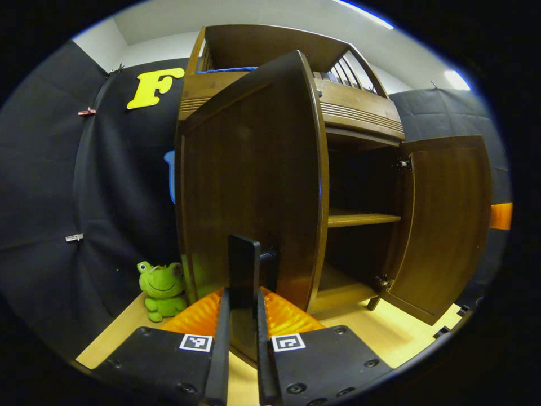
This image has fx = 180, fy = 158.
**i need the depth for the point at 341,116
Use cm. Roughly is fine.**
It's about 34 centimetres away.

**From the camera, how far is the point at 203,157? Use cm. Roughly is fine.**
It's about 25 centimetres away.

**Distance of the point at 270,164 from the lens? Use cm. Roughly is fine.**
About 15 centimetres.

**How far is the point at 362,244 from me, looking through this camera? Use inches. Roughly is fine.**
That's 23 inches.

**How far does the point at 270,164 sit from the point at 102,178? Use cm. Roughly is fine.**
Somewhere around 88 centimetres.

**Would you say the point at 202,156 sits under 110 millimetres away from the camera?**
No.

